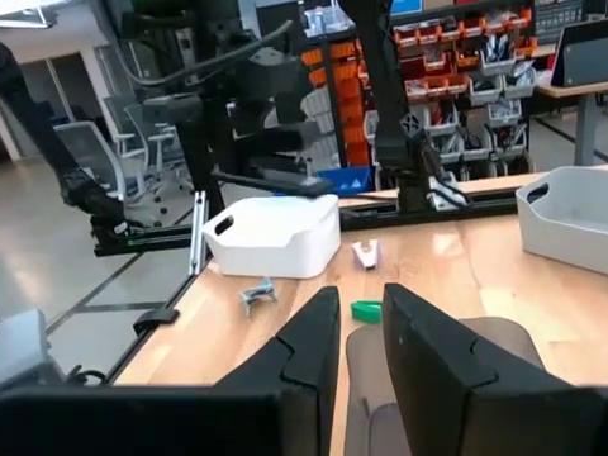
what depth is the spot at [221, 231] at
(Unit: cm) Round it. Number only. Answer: 69
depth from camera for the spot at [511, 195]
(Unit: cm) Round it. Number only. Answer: 68
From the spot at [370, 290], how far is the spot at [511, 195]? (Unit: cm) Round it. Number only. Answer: 33
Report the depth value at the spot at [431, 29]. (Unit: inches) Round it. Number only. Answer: 83
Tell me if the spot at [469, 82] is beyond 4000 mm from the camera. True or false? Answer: false
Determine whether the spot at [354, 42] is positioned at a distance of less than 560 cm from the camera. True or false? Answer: true
